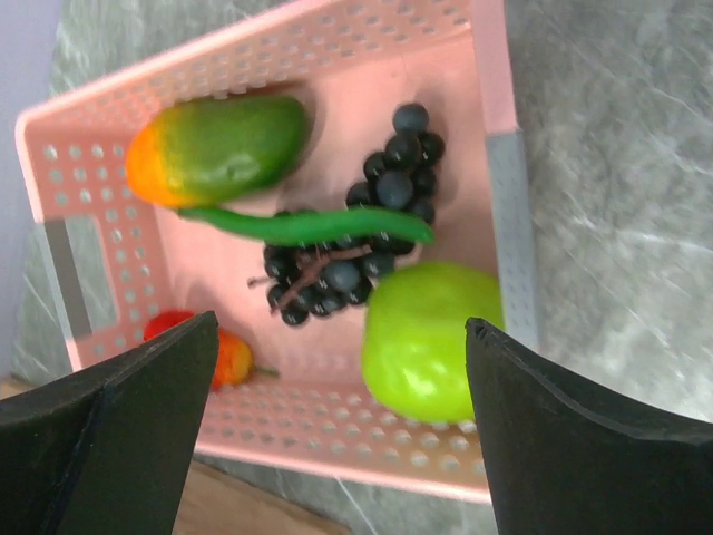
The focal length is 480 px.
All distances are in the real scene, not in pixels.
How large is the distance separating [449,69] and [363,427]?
19.2cm

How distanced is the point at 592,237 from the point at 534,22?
10.6 centimetres

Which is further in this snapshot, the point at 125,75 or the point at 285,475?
the point at 285,475

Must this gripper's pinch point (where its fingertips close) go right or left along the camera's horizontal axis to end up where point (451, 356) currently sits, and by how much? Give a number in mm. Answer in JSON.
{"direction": "right", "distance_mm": 45}

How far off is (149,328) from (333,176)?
168 mm

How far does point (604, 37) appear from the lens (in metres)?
0.214

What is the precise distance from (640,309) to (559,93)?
0.361 ft

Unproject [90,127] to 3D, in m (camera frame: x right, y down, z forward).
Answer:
(-0.171, -0.090, 0.309)

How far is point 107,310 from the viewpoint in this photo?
0.430 metres

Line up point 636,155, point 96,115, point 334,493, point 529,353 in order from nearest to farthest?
point 529,353, point 636,155, point 96,115, point 334,493

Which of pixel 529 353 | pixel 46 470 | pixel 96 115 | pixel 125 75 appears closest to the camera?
pixel 46 470

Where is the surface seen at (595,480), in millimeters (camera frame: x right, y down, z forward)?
(33, 29, 66)

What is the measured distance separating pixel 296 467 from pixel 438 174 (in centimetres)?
16.8

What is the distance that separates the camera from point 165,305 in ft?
1.217

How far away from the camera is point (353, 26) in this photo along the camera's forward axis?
218 millimetres

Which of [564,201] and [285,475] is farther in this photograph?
[285,475]

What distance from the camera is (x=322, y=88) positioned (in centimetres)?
28.1

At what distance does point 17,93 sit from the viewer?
389mm

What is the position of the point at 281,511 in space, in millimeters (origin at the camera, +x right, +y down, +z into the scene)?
(-57, 184, 365)

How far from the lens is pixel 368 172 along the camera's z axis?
0.813 feet

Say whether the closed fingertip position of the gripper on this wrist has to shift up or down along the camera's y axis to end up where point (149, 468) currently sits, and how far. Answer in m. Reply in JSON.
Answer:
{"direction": "down", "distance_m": 0.024}

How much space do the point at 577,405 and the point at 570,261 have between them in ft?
0.582

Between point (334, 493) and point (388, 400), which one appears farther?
point (334, 493)

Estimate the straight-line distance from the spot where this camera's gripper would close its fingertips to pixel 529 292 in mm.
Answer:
72

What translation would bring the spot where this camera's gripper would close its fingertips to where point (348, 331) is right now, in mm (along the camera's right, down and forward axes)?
(0, 23, 159)

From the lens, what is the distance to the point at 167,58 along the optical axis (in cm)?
22.9

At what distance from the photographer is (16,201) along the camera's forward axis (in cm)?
43.9
